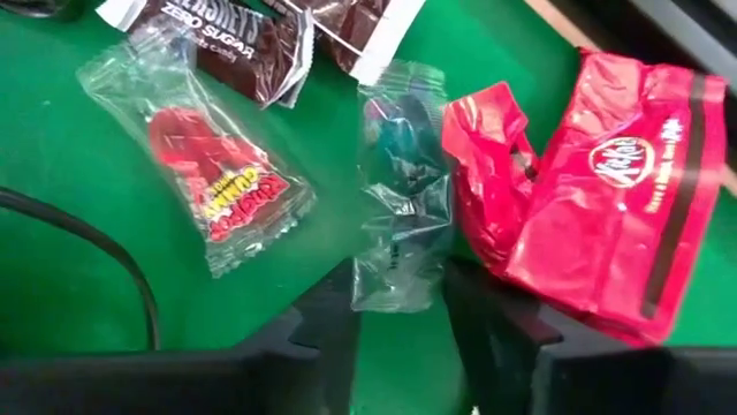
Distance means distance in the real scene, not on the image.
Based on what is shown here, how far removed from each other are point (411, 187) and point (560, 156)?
3.7cm

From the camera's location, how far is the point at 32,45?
4.94 inches

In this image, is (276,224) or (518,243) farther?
(276,224)

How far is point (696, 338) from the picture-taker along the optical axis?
0.340 feet

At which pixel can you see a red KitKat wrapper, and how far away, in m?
(599, 196), 0.077 m

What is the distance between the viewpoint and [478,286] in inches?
3.31

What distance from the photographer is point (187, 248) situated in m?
0.117

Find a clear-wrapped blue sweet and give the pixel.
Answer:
(400,201)

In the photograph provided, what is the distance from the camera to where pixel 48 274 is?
0.399ft

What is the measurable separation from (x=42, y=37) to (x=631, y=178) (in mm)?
180

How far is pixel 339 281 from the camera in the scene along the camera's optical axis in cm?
8.7

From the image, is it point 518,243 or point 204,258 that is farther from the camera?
point 204,258

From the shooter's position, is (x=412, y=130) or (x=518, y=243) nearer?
(x=518, y=243)

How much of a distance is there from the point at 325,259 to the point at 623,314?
0.245 ft

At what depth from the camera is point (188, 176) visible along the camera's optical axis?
4.15 inches

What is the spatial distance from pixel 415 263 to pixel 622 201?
0.051 meters

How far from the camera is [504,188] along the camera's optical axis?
0.276ft

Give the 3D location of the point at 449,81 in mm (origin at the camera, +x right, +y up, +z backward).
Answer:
(23, 38, -111)

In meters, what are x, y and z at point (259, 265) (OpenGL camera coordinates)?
(-0.035, -0.017, -0.115)
